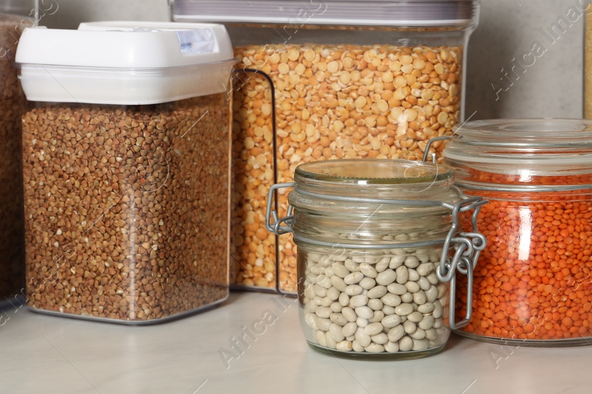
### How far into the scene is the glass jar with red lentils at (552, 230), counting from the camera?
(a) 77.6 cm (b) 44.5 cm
a

